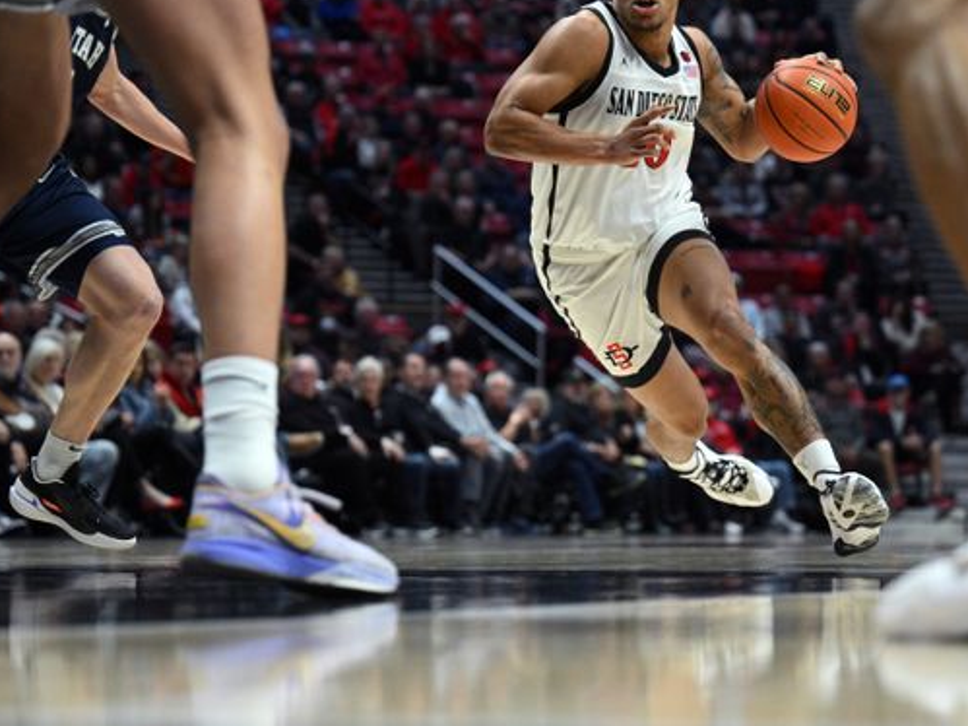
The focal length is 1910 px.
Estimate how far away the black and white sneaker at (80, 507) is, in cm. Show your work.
Edge pixels: (12, 483), (136, 538)
Real size parallel to the image plane ≈ 40.5 cm
Apparent size = √((136 − 12)² + (538 − 483)²) = 136 px
Distance = focal length × real size / apparent size = 1910 × 40.5 / 136 = 568.8 cm
